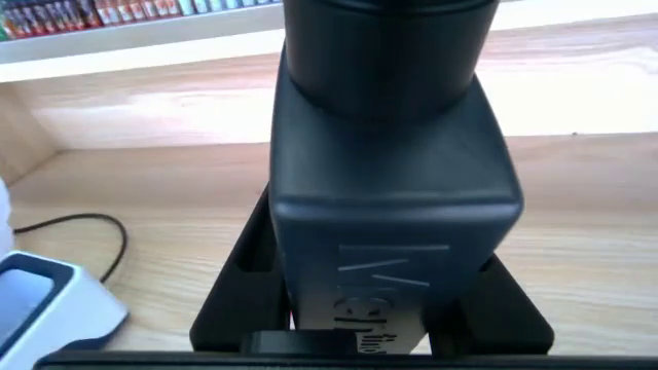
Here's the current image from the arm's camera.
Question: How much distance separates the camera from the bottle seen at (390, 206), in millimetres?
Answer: Estimated at 52 millimetres.

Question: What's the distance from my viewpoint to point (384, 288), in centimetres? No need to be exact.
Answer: I'd estimate 7 centimetres.

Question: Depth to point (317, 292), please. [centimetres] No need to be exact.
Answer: Close to 7 centimetres.

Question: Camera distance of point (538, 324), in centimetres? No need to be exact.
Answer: The camera is 7 centimetres from point (538, 324).

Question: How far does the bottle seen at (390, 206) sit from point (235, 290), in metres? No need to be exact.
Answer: Close to 0.04 metres.

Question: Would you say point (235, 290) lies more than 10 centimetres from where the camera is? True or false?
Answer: false

